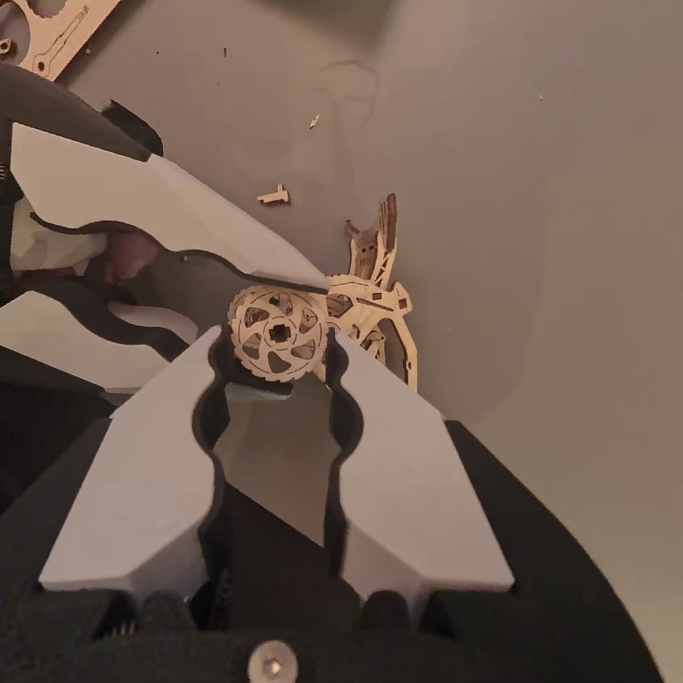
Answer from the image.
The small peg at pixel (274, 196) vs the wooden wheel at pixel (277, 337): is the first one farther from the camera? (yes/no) Yes.
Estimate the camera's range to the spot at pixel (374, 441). 8.8 centimeters.
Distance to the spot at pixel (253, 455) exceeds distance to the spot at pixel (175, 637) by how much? 20.1 centimeters.
